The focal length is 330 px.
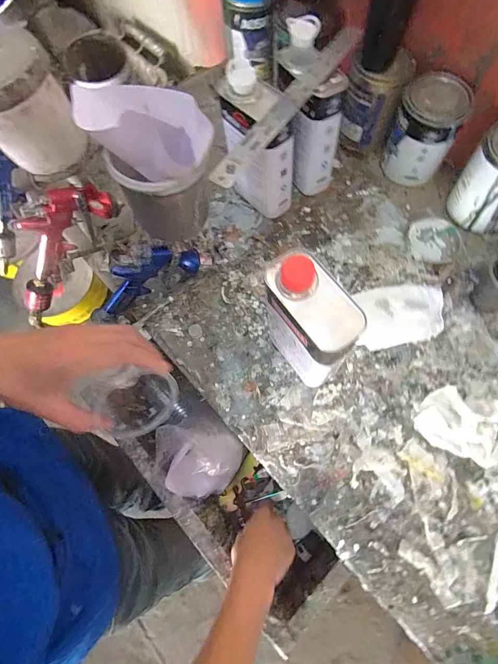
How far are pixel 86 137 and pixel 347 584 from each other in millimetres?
1326

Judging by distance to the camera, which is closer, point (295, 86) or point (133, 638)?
point (295, 86)

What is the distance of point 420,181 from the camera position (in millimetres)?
585

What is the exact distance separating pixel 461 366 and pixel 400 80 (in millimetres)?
466

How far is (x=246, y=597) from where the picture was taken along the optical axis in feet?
1.217

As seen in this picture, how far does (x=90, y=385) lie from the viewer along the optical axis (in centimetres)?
30.4

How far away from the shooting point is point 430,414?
0.435 metres

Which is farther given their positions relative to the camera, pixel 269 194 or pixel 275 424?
pixel 269 194

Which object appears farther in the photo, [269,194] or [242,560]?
[269,194]

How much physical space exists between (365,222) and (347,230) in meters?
0.038

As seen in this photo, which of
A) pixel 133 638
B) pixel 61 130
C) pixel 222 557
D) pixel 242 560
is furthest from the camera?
pixel 133 638

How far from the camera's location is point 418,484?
1.375ft

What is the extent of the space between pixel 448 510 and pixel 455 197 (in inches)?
19.33

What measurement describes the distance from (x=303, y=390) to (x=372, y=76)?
518 mm

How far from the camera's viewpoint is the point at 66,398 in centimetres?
30.2

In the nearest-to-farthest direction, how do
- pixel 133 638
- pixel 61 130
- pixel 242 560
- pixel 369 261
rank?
1. pixel 61 130
2. pixel 242 560
3. pixel 369 261
4. pixel 133 638

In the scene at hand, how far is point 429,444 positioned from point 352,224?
38.1cm

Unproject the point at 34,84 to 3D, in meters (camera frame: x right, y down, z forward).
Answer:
(-0.200, -0.233, 0.329)

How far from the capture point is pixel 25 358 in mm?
285

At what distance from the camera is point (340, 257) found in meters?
0.551

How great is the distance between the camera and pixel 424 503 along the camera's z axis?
41.2cm

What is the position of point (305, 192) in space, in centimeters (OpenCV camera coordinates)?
(10.7, -25.7, 59.8)

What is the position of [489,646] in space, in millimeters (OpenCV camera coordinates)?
(286, 372, 362)
